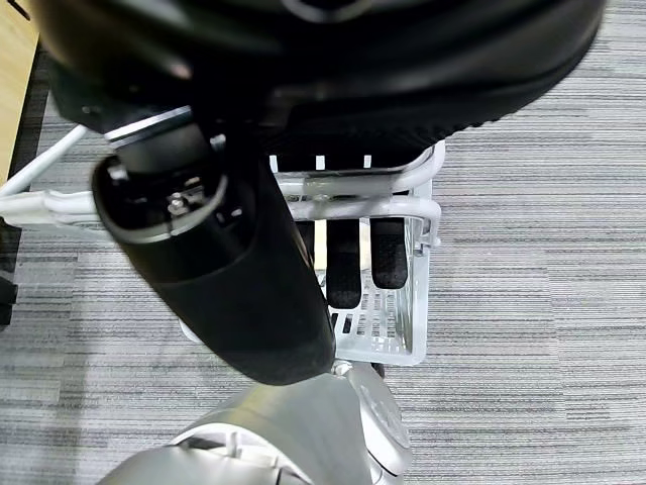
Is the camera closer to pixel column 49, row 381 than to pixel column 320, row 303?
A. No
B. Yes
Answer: A.
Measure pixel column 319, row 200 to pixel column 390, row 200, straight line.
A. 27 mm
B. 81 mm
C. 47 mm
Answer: A.
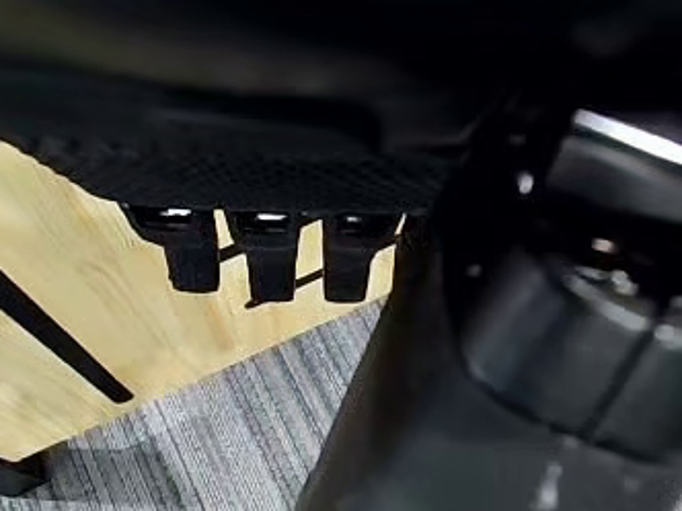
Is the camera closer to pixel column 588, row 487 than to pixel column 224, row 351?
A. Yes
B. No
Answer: A.
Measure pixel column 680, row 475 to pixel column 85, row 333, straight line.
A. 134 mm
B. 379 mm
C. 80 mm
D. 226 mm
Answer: B.
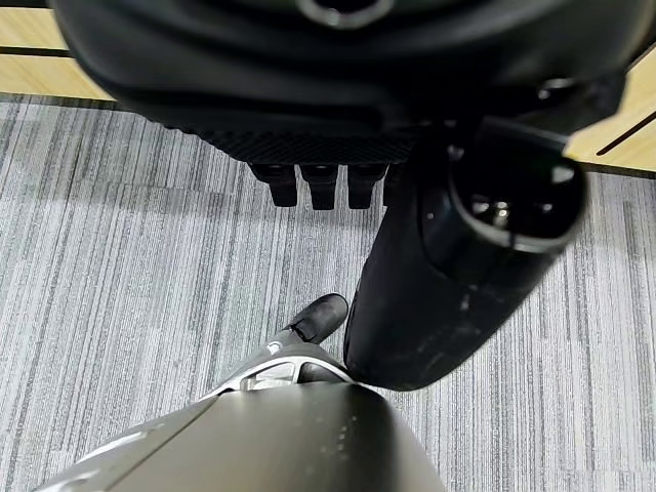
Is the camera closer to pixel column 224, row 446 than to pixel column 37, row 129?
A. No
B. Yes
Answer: B.
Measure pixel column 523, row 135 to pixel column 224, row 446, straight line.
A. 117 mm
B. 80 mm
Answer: B.
